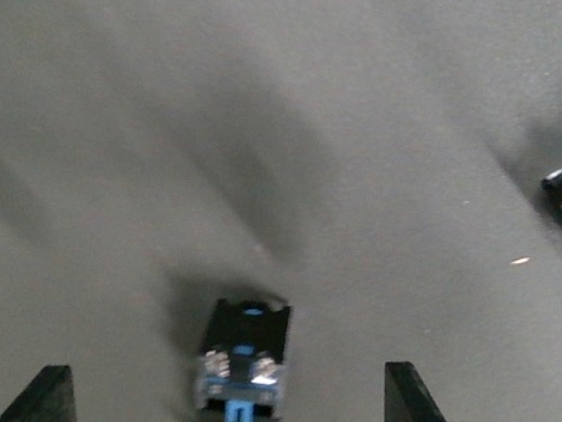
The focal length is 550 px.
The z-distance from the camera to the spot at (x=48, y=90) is 7 inches.
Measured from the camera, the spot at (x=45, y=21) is 7 inches away.
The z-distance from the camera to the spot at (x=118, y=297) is 8 inches.
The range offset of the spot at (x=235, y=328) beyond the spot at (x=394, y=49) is 1 inch.
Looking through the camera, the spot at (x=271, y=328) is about 8 inches away.
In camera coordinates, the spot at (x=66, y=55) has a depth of 7 inches.
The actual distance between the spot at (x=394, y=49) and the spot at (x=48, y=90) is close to 5 inches.
